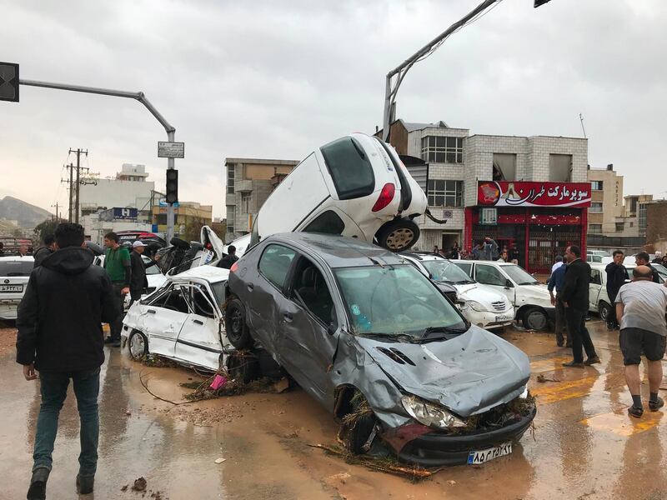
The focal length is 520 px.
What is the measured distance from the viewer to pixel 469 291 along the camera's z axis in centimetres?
1088

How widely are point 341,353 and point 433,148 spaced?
33.2 metres

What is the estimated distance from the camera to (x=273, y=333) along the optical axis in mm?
5488

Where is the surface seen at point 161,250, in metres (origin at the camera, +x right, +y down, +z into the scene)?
(-4.04, 0.01, 12.31)

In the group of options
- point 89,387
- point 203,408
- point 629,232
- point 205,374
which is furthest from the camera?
point 629,232

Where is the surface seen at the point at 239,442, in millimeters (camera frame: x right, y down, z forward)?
(-870, 1784, 4867)

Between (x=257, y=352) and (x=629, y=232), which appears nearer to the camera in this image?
(x=257, y=352)

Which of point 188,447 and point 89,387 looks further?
point 188,447

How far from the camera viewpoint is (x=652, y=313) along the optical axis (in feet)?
18.8

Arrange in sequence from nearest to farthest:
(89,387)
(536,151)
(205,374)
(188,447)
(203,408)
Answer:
(89,387) < (188,447) < (203,408) < (205,374) < (536,151)

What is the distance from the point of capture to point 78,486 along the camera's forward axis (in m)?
3.95

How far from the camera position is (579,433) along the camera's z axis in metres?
5.25

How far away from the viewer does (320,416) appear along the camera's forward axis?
18.1 ft

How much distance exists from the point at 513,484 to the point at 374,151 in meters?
4.36

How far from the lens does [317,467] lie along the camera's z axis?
4.32m

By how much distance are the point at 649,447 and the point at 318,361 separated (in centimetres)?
318

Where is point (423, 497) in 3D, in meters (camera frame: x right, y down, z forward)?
(0.66, 1.81, 3.83)

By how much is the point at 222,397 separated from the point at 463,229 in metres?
30.9

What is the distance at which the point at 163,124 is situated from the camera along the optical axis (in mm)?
13031

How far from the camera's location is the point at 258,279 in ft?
19.8

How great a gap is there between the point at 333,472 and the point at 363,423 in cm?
46

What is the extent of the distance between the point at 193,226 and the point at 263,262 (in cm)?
5922
